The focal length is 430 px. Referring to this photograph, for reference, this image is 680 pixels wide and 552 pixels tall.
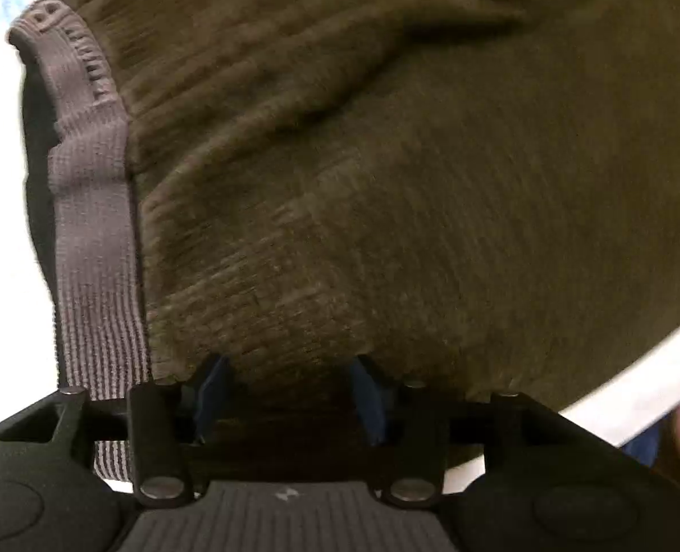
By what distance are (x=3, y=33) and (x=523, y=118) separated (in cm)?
37.1

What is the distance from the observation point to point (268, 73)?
5.78 inches

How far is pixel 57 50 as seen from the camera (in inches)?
5.70

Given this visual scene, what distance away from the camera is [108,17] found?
146mm

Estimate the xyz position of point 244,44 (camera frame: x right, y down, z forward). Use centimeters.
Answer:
(-3.6, -9.2, 14.7)

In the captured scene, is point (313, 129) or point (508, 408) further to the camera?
point (313, 129)

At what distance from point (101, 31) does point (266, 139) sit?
0.101 m

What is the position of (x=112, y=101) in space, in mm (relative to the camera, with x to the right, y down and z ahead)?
(-94, -74, 149)

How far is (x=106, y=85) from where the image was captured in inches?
5.83

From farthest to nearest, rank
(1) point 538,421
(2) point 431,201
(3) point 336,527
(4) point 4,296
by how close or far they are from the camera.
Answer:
(4) point 4,296 > (2) point 431,201 > (1) point 538,421 > (3) point 336,527

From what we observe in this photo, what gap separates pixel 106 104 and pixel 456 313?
16.2 centimetres

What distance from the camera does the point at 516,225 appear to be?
5.58 inches

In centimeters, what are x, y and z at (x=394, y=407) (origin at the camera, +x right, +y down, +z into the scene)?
(1.3, 3.0, 9.5)

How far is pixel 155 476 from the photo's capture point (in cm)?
6.0

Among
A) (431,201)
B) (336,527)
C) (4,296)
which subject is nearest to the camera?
(336,527)

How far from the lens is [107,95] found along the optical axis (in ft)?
0.488

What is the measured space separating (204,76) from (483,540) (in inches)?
6.63

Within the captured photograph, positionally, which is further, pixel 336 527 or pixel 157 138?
pixel 157 138

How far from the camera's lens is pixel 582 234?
0.143m

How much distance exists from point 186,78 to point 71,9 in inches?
3.37

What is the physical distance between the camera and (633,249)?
0.146 metres

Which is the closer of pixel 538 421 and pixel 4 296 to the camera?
pixel 538 421

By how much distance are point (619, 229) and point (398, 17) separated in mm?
123
